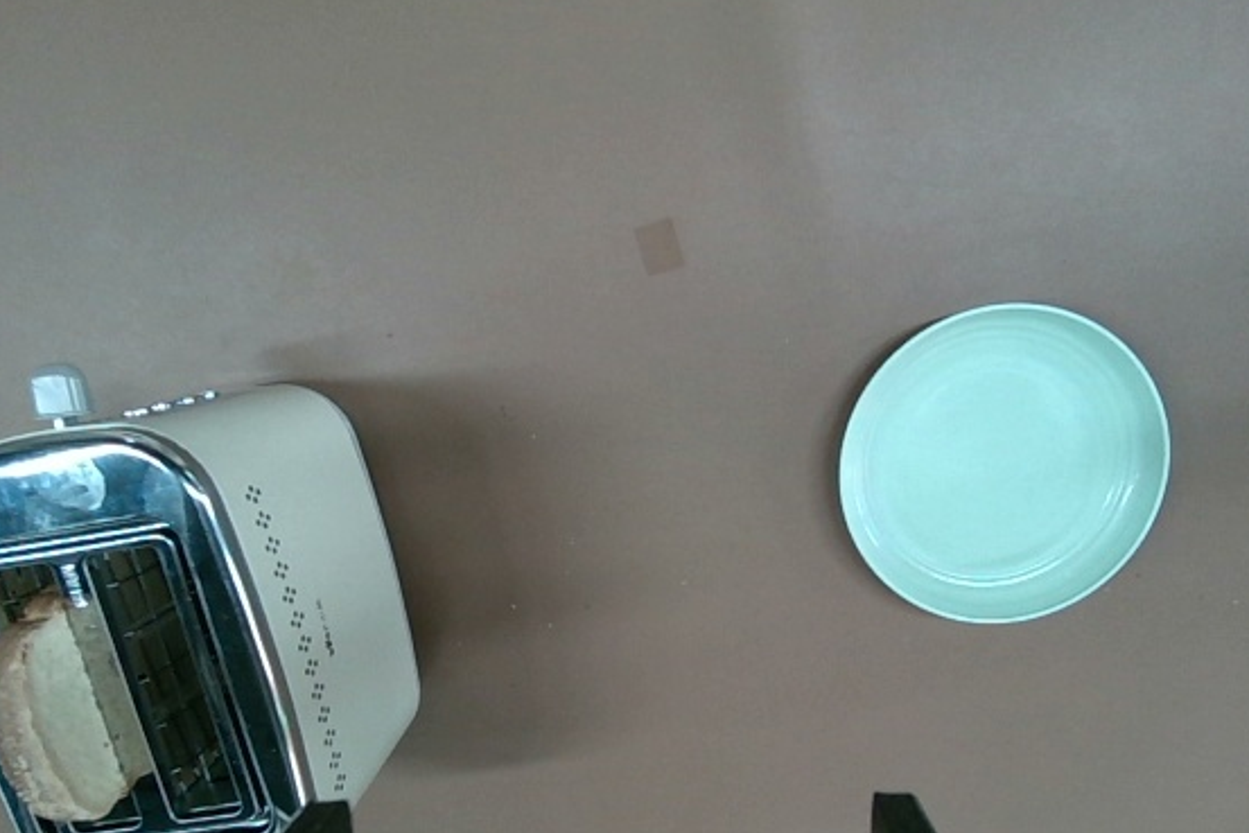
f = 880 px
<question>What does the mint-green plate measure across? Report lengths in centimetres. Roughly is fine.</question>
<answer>20 centimetres.</answer>
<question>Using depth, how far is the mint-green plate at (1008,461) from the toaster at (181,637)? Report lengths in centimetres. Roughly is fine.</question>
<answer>47 centimetres.</answer>
